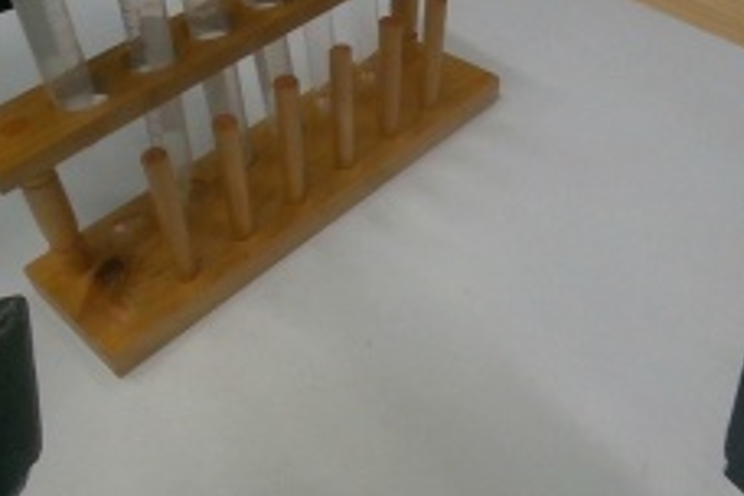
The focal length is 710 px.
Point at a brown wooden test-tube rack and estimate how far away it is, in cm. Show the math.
Position in the image: (135, 275)
Edges: (49, 245), (443, 20)
Size in pixels = √((443 − 49)² + (245 − 20)²) = 454 px
Actual size ≈ 19.3 cm
Depth = focal length × actual size / size in pixels = 710 × 19.3 / 454 = 30.2 cm
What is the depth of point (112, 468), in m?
0.246
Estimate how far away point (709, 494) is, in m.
0.223
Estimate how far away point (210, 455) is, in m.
0.246
